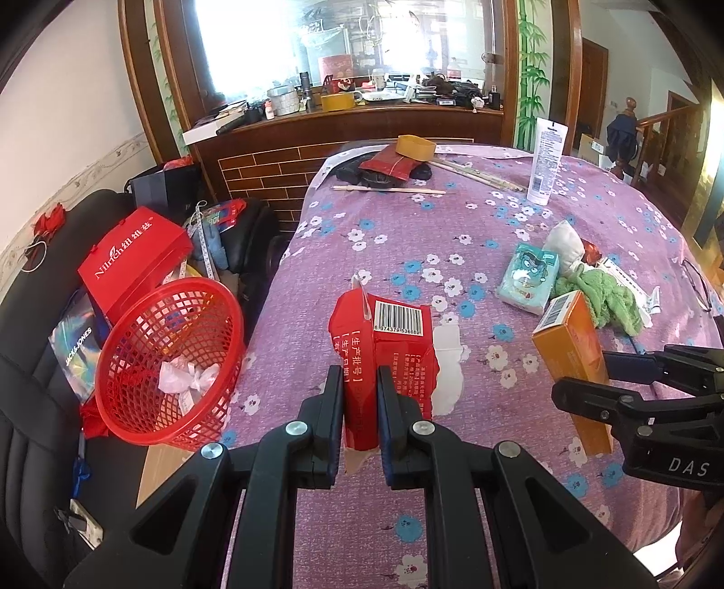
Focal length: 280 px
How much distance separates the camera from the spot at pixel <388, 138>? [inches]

30.8 in

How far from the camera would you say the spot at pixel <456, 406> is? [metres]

0.206 m

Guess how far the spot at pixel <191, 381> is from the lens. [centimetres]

32.3 cm

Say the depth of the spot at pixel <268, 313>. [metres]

0.292 m

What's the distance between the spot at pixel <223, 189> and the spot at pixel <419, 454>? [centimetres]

127.1 cm

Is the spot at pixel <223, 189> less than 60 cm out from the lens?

no

